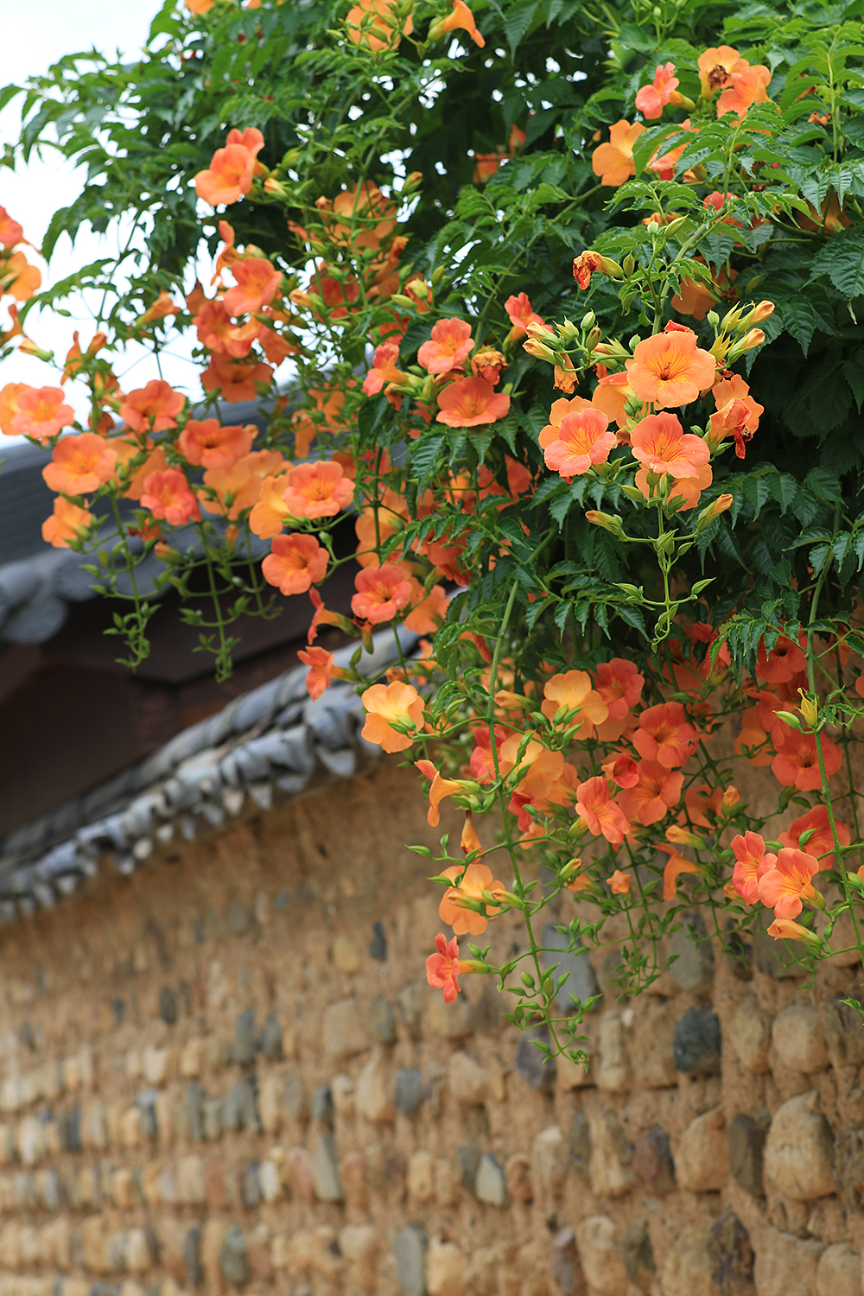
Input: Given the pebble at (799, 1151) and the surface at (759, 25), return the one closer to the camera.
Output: surface at (759, 25)
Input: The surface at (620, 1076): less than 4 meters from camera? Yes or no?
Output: Yes
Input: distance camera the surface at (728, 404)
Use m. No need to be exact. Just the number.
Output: 1.7
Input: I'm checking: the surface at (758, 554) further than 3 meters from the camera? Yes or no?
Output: No
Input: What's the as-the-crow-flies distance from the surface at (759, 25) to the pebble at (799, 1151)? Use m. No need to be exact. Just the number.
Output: 1.4
